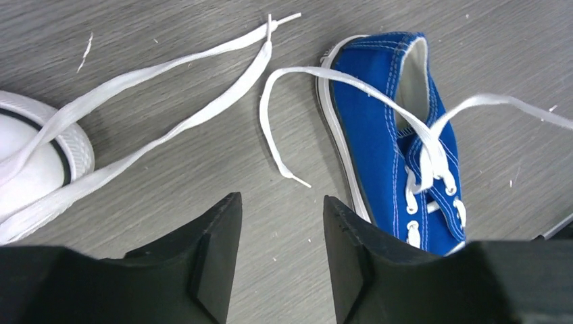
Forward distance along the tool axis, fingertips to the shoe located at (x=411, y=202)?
0.041 meters or so.
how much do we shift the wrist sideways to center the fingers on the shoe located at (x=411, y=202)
Roughly 0.101 meters right.
